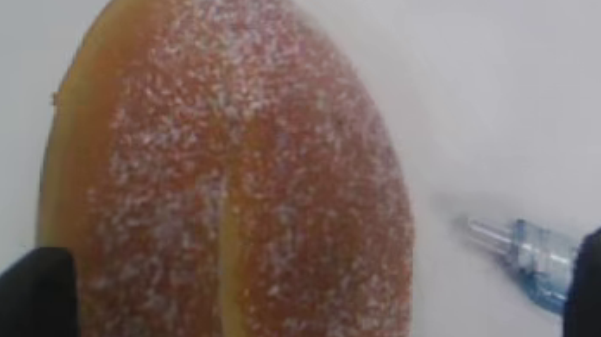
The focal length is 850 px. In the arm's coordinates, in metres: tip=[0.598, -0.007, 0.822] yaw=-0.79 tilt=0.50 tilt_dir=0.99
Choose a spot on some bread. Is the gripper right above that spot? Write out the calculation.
Bread: pixel (235, 249)
Where the gripper would land: (326, 292)
Offset right in the picture ≈ -0.013 m
Offset up in the picture ≈ 0.007 m
Picture right, in the arm's axes = (cos(yaw), sin(yaw)) = (cos(-0.79), sin(-0.79)) = (0.704, -0.710)
Picture up, in the arm's axes = (-sin(yaw), cos(yaw)) = (0.710, 0.704)
Move = offset right * picture right + offset up * picture up = -0.013 * (0.704, -0.710) + 0.007 * (0.710, 0.704) = (-0.004, 0.014) m
Target = tip + move = (0.598, -0.007) + (-0.004, 0.014) = (0.594, 0.007) m
Length of the move = sqrt((-0.004)^2 + 0.014^2) = 0.015 m
Lined up (within 0.02 m)? 0.015 < 0.02, so yes
